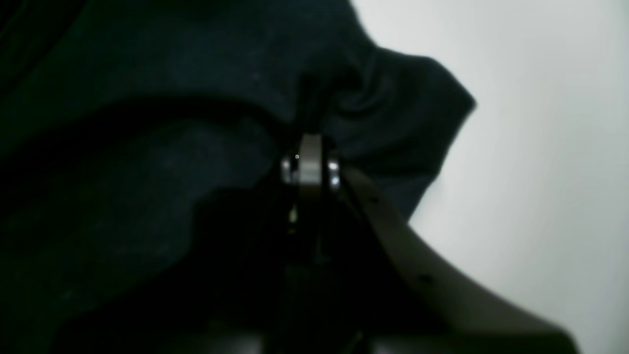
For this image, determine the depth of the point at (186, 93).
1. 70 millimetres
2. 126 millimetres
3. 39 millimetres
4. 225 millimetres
2
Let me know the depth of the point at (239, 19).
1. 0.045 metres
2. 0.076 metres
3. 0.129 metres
3
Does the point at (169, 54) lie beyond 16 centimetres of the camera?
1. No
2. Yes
1
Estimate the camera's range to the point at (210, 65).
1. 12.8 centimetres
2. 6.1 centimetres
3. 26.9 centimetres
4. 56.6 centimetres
1
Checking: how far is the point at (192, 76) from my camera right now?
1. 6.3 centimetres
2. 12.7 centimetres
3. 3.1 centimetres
2
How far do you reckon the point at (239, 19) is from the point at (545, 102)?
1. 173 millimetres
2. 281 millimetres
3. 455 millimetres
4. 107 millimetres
1
